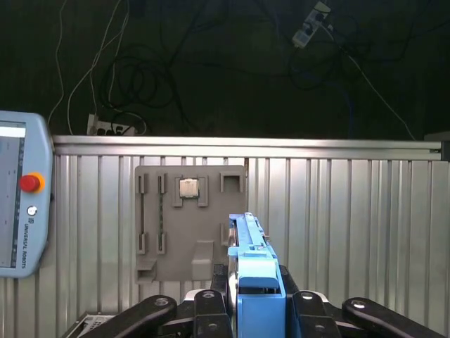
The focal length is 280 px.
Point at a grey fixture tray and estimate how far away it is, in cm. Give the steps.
Location: (189, 232)
Endpoints: (190, 166), (190, 280)
Apparent size = 280 - 166 = 114 px
True size ~ 21.6 cm
Distance = focal length * true size / apparent size = 280 * 21.6 / 114 = 53.1 cm
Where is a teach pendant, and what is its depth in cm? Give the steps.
Location: (21, 193)
Endpoints: (26, 113), (26, 276)
Apparent size = 276 - 113 = 163 px
True size ~ 29.2 cm
Distance = focal length * true size / apparent size = 280 * 29.2 / 163 = 50.2 cm
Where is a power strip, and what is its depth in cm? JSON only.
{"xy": [309, 24], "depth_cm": 135.9}
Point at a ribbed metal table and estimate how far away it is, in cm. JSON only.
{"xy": [351, 211], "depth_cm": 53.9}
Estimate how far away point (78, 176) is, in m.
0.527
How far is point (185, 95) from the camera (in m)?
1.354
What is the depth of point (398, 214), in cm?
54.1
